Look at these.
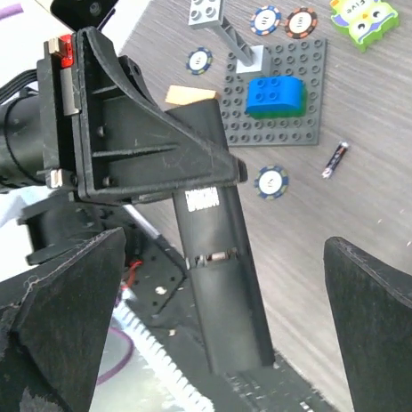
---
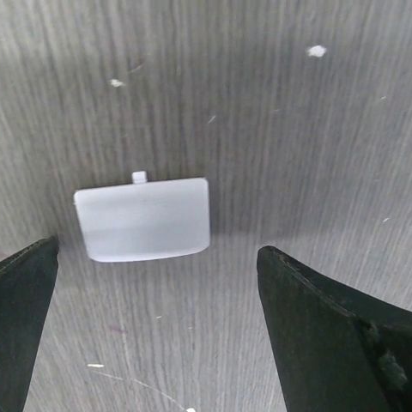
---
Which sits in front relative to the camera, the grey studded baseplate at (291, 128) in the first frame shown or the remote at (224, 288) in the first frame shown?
Should be the remote.
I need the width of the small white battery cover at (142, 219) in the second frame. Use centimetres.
I'd put it at 5 cm.
